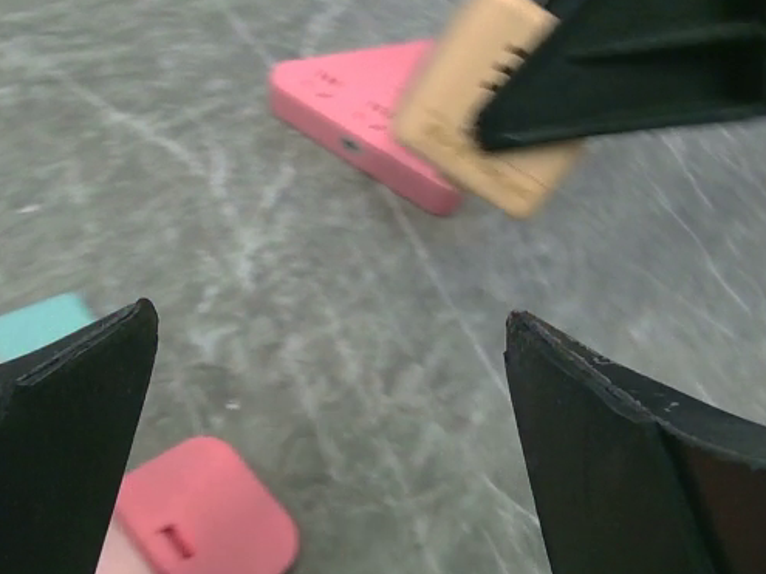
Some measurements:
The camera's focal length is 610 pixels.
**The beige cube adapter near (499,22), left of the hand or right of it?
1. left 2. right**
2

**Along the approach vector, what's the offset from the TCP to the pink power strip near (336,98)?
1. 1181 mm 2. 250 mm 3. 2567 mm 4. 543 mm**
2

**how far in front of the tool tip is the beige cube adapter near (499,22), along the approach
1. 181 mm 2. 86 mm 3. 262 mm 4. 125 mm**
2

